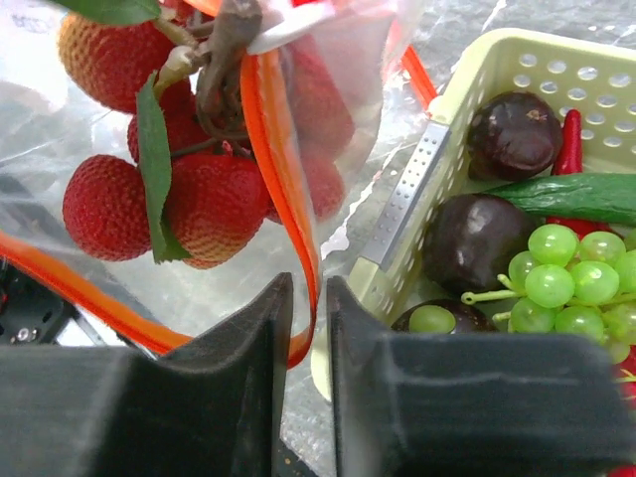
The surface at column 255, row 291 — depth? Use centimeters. About 28.8 cm.
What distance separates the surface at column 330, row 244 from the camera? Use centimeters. 28.3 cm, roughly.
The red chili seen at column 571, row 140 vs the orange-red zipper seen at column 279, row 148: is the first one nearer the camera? No
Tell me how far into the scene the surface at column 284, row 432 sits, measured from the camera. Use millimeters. It's 254 mm away.
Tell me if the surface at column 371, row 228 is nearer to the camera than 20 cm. No
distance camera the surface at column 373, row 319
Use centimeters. The depth is 9.9 cm.
